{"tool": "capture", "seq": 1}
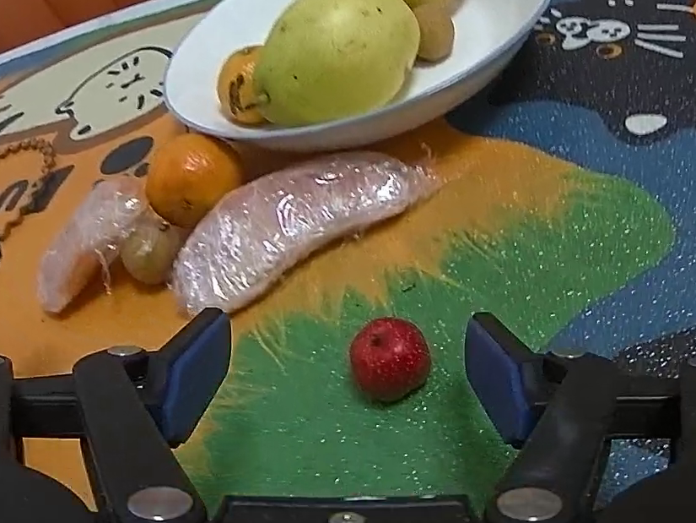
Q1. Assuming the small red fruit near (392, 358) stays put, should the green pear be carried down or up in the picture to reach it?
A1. Down

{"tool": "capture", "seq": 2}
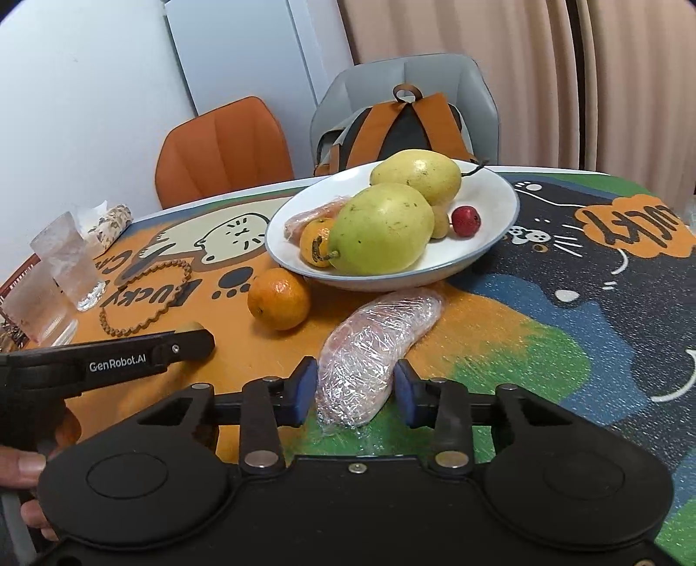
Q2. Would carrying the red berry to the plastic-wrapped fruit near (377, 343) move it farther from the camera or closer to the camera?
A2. Closer

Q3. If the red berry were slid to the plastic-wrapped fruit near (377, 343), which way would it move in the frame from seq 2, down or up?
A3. Down

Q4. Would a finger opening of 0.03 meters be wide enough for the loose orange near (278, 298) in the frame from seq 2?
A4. No

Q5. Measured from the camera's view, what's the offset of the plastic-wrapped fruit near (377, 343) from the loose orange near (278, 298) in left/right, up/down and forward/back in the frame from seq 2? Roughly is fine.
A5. Right by 0.06 meters, then down by 0.02 meters, then back by 0.05 meters

